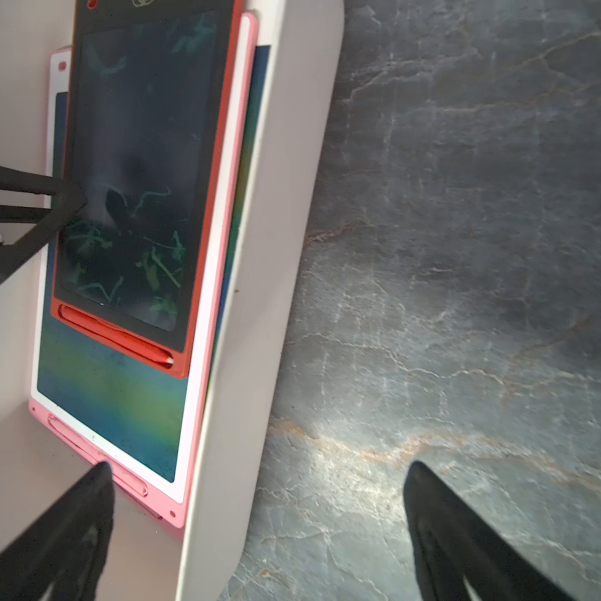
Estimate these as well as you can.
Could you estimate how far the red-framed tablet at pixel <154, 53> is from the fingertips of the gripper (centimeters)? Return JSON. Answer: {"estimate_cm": 20.1}
